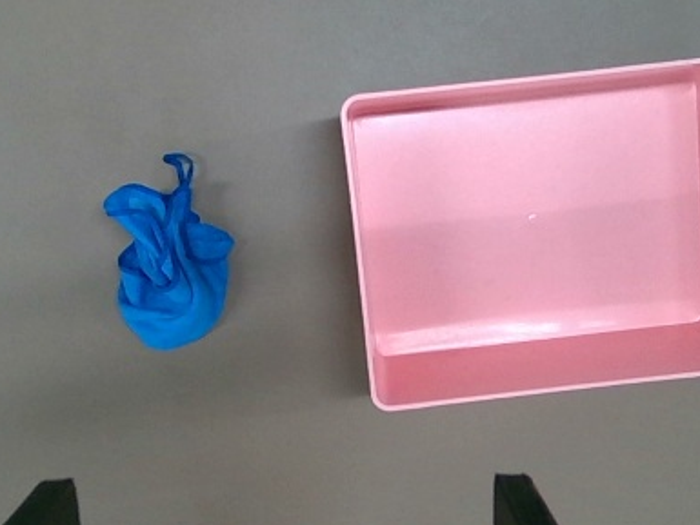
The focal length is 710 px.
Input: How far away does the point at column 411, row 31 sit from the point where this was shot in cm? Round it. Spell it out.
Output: fifty-nine centimetres
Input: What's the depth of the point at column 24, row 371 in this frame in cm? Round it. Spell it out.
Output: sixty-four centimetres
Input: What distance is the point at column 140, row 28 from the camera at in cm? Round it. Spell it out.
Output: fifty-eight centimetres
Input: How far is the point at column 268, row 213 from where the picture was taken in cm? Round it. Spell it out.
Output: sixty-one centimetres
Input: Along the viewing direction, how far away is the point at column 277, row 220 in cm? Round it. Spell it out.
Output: sixty-two centimetres
